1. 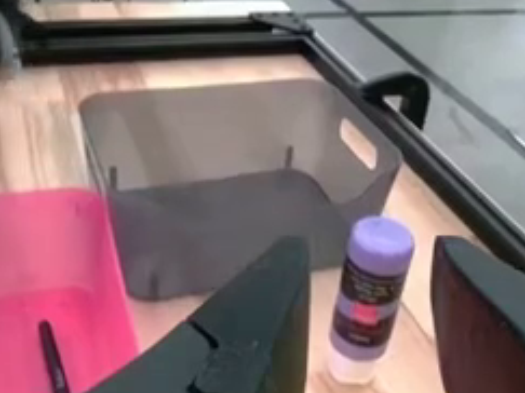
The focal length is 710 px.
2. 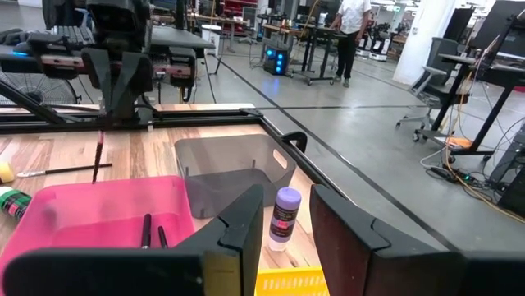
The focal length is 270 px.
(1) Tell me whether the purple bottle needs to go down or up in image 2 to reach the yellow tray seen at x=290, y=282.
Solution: down
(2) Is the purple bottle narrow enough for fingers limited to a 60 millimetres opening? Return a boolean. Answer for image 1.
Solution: True
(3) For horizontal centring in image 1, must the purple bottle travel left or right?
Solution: left
